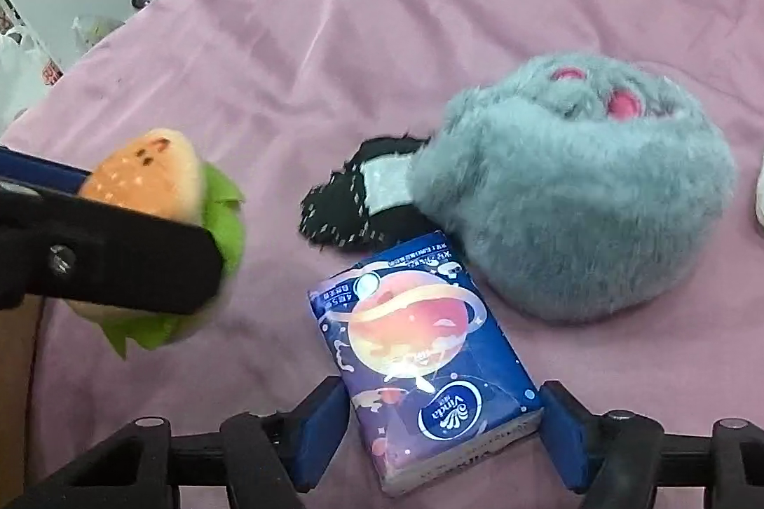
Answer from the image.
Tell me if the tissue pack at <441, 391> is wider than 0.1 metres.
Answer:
no
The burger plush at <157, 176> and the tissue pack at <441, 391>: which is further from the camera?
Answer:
tissue pack
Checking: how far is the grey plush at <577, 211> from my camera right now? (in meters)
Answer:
0.138
